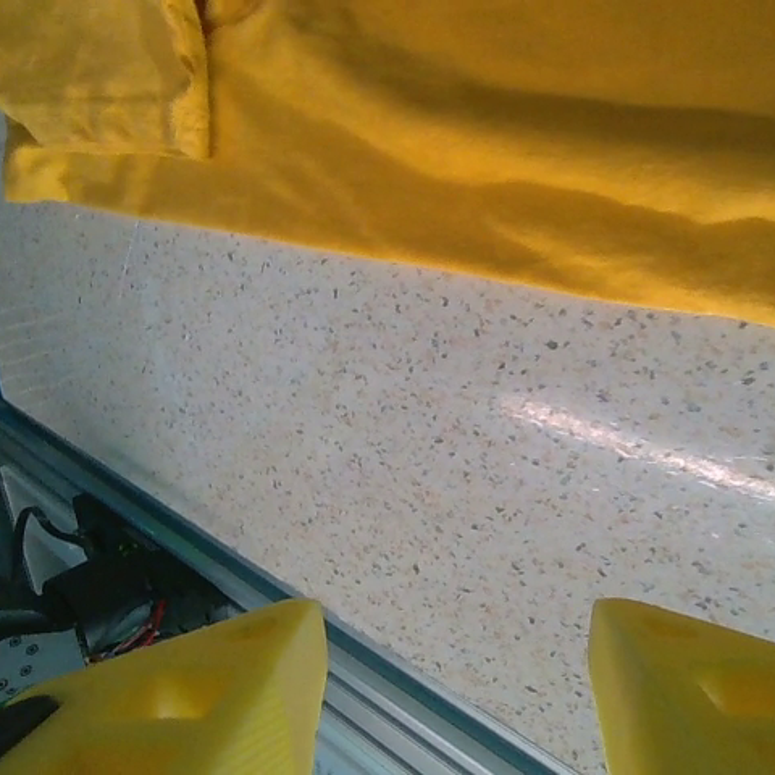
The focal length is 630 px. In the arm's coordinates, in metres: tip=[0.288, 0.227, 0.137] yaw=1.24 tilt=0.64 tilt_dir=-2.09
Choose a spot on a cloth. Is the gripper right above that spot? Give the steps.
Cloth: at (728, 157)
Going straight down, the gripper lands at: (705, 390)
Gap right in the image ≈ 0.001 m
Gap up in the image ≈ 0.066 m
Image right, in the arm's axes = (cos(yaw), sin(yaw)) = (cos(1.24), sin(1.24)) = (0.325, 0.946)
Image up, in the arm's axes = (-sin(yaw), cos(yaw)) = (-0.946, 0.325)
Move = gap right * image right + gap up * image up = 0.001 * (0.325, 0.946) + 0.066 * (-0.946, 0.325) = (-0.062, 0.022) m
Target = tip + move = (0.288, 0.227) + (-0.062, 0.022) = (0.226, 0.249) m
Distance to move = sqrt((-0.062)^2 + 0.022^2) = 0.066 m
Lined up (within 0.02 m)? 0.066 >= 0.02, so no
